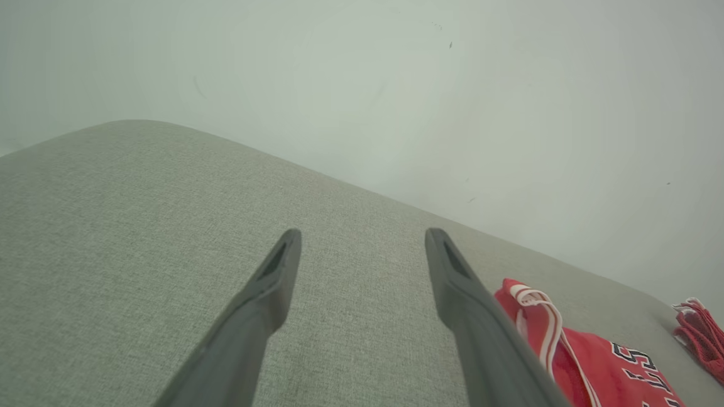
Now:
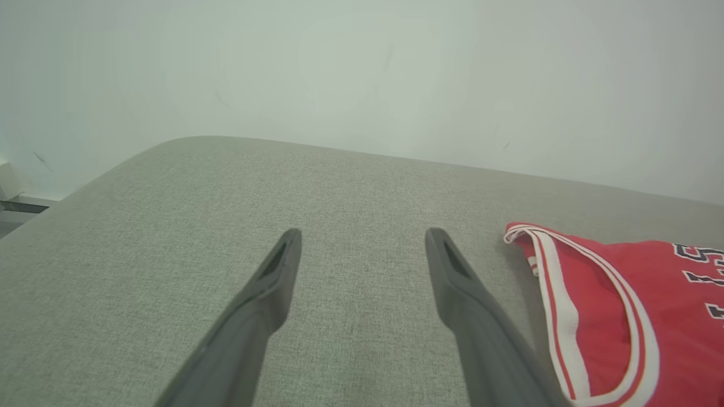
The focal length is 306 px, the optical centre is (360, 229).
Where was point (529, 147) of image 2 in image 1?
[492, 207]
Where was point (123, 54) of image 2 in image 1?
[101, 15]
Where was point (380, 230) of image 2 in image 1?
[343, 274]
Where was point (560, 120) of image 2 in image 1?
[524, 188]
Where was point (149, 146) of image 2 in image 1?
[106, 117]
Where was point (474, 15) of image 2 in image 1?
[468, 75]
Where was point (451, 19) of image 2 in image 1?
[446, 73]
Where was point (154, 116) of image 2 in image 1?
[121, 88]
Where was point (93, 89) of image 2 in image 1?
[57, 43]
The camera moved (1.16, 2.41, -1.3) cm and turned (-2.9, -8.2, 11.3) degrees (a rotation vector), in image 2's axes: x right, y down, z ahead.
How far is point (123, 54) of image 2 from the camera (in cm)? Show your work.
Same point in image 1: (101, 15)
Lens distortion: too large to triangulate
Depth by eye ~ 54.3 cm
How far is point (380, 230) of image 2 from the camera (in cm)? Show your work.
Same point in image 1: (343, 274)
Lens distortion: small
Corrected for the turn = (343, 274) rotated by (2.9, 8.2, -11.3) degrees = (394, 257)
Disparity in y = 257 - 230 = 27 px
Pixels from centre = 257 - 229 = 28 px
Depth = (focal length * move down - pixels from centre * move ahead) / disparity = (306 * 2.41 - 28 * (-1.3)) / 27 = (737.46 - (-36.4)) / 27 = 773.86 / 27 = 28.7 cm
